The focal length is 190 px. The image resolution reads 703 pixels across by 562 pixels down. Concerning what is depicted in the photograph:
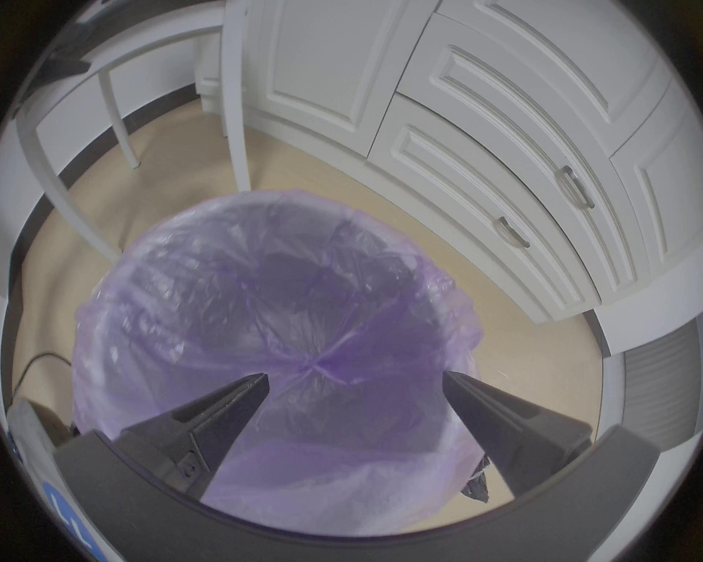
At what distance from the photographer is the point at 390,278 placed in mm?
130

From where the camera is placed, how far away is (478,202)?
1.205ft

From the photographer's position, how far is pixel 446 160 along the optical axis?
0.338 meters

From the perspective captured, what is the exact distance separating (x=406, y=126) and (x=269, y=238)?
0.396 m

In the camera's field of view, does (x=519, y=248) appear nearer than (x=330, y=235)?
No

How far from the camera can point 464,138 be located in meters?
0.282

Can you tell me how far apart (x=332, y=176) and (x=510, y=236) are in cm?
49.1

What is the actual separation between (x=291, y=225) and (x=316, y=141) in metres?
0.490

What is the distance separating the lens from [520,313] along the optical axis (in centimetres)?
50.6

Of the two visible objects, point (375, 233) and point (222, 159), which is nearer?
point (375, 233)

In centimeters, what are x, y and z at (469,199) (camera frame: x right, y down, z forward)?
(27.5, -19.0, 37.5)

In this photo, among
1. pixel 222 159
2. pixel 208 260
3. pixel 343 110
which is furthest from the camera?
pixel 222 159

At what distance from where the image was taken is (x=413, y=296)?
0.121 m

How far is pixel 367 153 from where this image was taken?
1.371 ft

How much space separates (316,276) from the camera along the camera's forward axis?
150 mm

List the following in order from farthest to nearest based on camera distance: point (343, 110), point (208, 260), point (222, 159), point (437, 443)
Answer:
point (222, 159), point (343, 110), point (208, 260), point (437, 443)

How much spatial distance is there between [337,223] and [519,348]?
668 mm

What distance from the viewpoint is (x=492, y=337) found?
1.414 feet

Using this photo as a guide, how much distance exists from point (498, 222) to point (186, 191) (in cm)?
75.9

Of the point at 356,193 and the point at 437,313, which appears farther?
the point at 356,193

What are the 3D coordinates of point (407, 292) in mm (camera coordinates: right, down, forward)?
(38, 7, 124)

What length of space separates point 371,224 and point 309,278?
66 mm

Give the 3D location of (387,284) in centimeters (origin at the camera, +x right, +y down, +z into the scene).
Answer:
(2.6, 0.2, 13.3)
